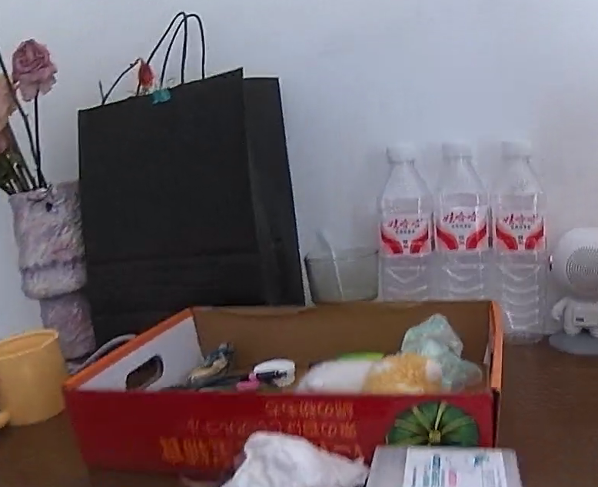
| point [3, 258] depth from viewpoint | 36.1 in. |
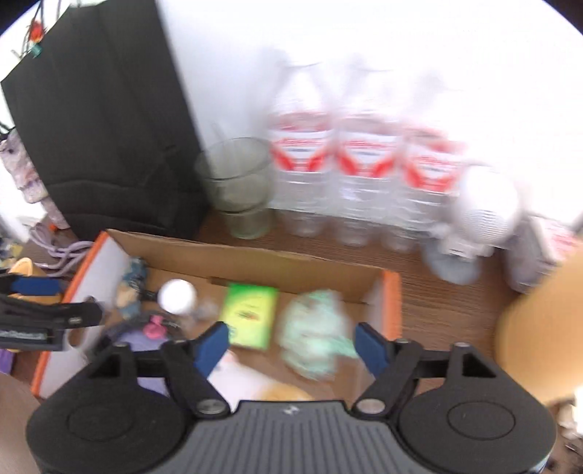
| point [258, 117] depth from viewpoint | 10.7 in. |
